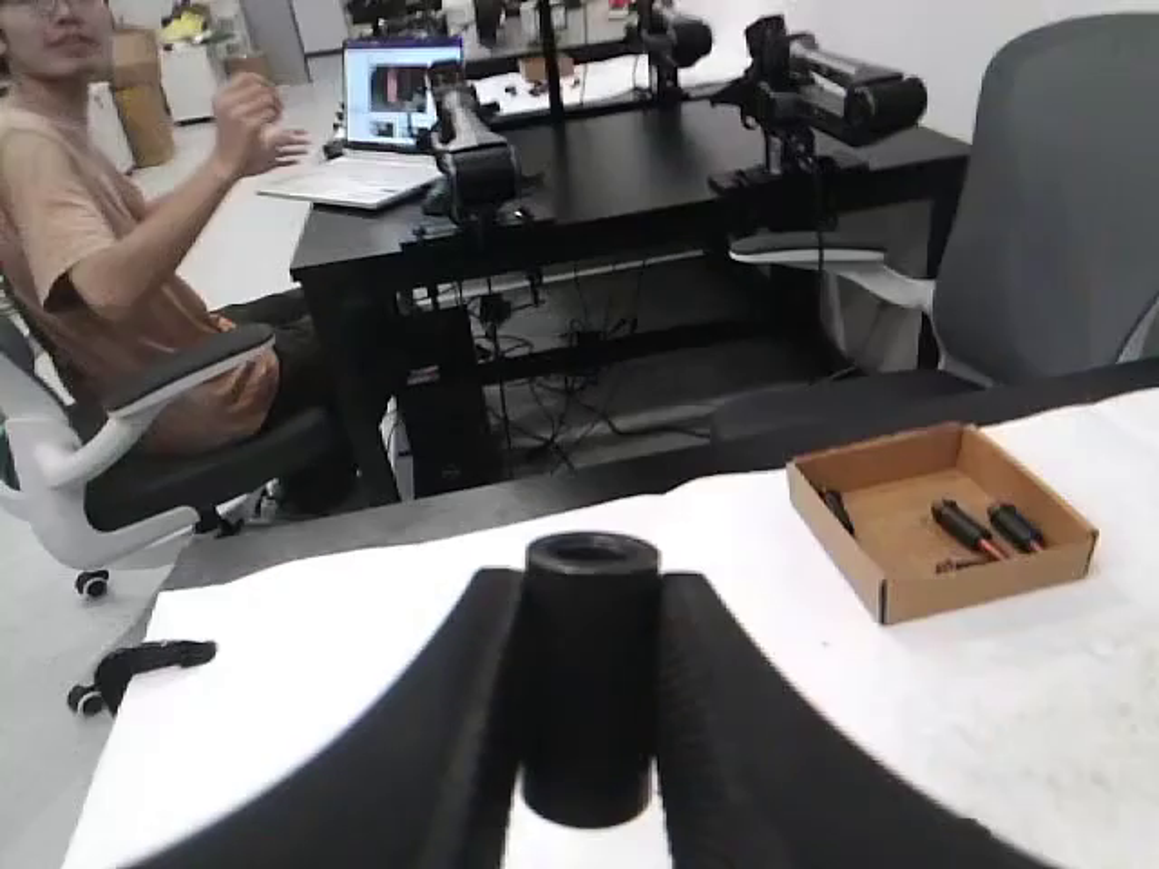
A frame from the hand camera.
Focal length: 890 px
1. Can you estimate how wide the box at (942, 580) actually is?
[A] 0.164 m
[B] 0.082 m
A
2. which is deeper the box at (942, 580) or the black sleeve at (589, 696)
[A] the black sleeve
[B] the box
B
